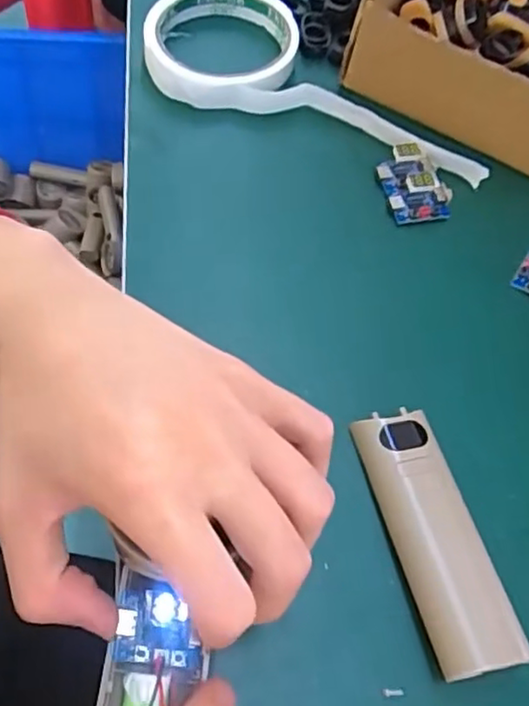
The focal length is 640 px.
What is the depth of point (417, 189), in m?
0.337
